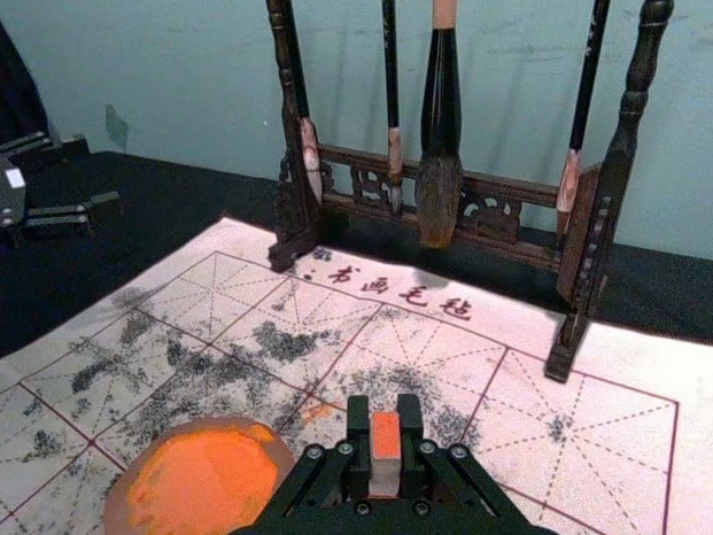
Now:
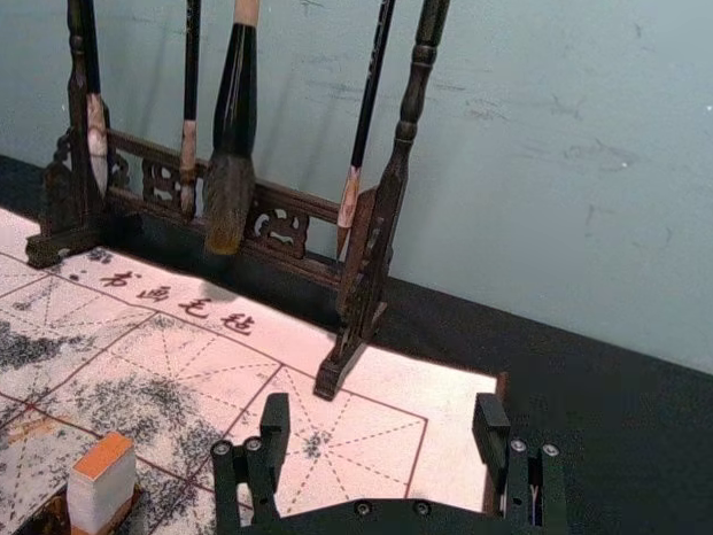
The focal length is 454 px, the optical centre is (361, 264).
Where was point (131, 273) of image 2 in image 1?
[351, 268]
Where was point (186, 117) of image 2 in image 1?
[391, 125]
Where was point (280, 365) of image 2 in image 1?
[506, 348]
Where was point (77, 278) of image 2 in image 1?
[310, 277]
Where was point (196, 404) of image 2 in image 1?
[438, 390]
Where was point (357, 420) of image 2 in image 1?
[597, 403]
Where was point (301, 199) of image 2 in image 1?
[512, 186]
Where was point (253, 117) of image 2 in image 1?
[458, 115]
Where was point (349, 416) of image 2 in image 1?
[587, 398]
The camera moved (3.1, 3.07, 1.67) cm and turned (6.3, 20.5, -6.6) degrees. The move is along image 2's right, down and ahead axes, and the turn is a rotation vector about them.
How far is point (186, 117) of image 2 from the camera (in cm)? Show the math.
Same point in image 1: (391, 125)
Lens distortion: small
With the camera's turn undone = (391, 125) rotated by (-6.3, -20.5, 6.6) degrees = (240, 169)
Parallax in x = 240 − 186 = 54 px
Pixels from centre = 240 − 361 = -121 px
Depth = (focal length × move right − pixels from centre × move ahead) ÷ parallax = (454 × 3.1 − (-121) × 1.67) ÷ 54 = (1407.4 − (-202.07)) ÷ 54 = 1609.47 ÷ 54 = 29.8 cm
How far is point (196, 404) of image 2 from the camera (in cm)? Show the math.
Same point in image 1: (438, 390)
Lens distortion: small
With the camera's turn undone = (438, 390) rotated by (-6.3, -20.5, 6.6) degrees = (255, 446)
Parallax in x = 255 − 196 = 59 px
Pixels from centre = 255 − 361 = -106 px
Depth = (focal length × move right − pixels from centre × move ahead) ÷ parallax = (454 × 3.1 − (-106) × 1.67) ÷ 59 = (1407.4 − (-177.02)) ÷ 59 = 1584.42 ÷ 59 = 26.9 cm
